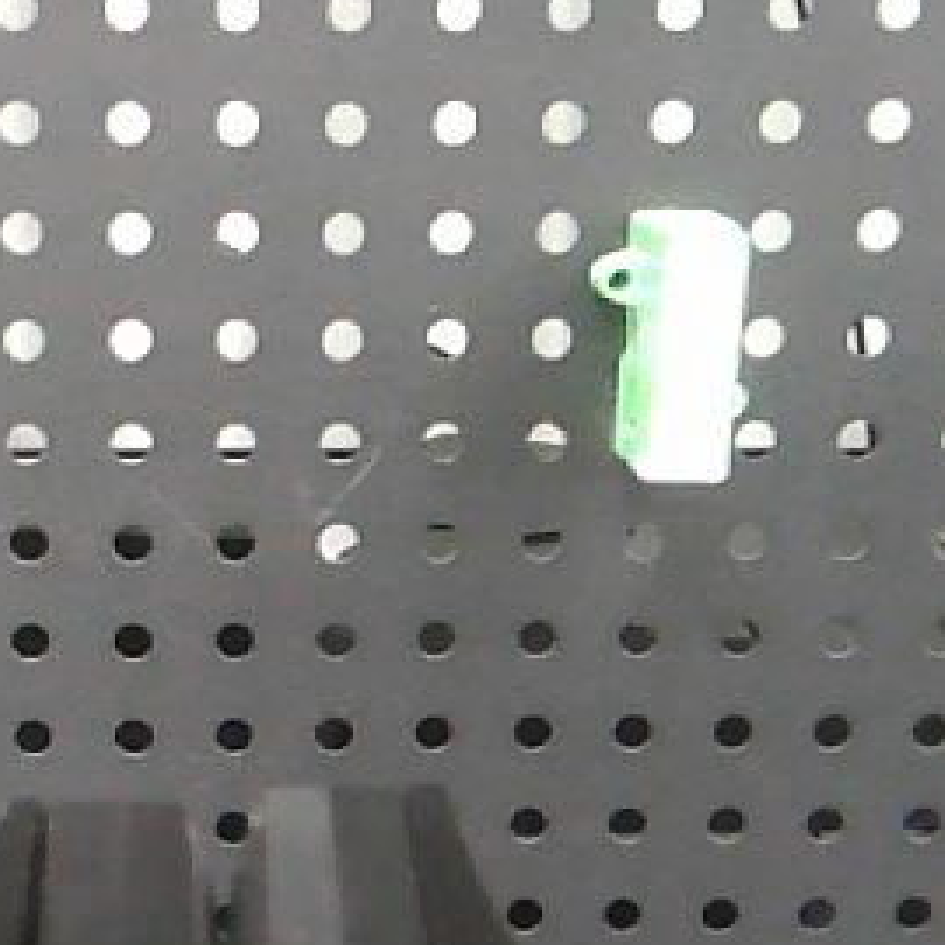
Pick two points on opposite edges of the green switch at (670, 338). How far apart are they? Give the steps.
Real size: about 3.9 cm
Endpoints: (670, 211), (670, 481)
Size in pixels = 481 - 211 = 270 px
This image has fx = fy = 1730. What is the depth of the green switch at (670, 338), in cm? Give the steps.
Depth = focal length * real size / size in pixels = 1730 * 3.9 / 270 = 25.0 cm
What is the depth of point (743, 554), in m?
0.271
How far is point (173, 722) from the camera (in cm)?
27.2
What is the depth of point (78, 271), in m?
0.255
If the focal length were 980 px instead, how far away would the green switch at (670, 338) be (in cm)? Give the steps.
Depth = focal length * real size / size in pixels = 980 * 3.9 / 270 = 14.2 cm
